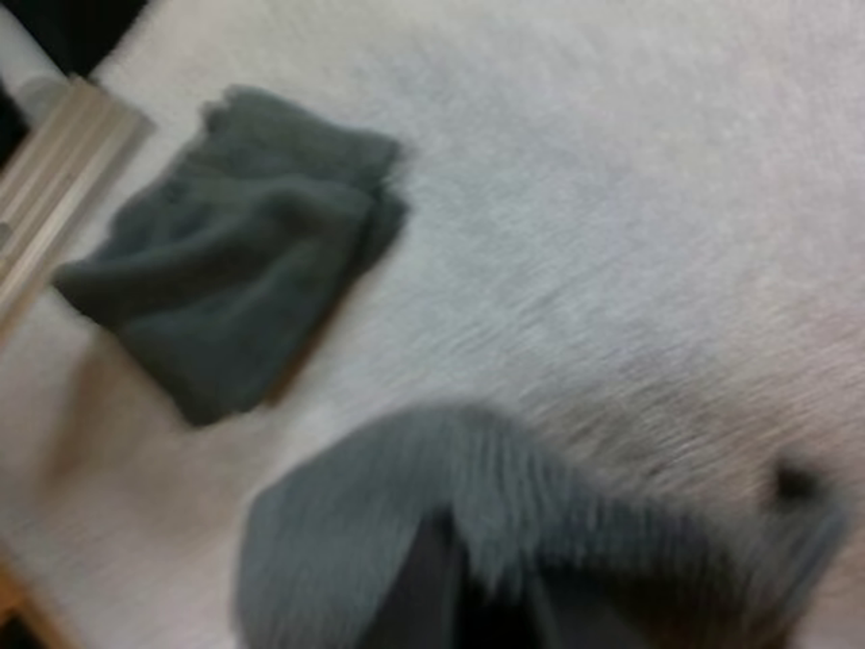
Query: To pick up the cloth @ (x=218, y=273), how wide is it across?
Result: I'd say 15.7 cm.
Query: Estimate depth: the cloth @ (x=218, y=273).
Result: The cloth @ (x=218, y=273) sits about 40.0 cm away.
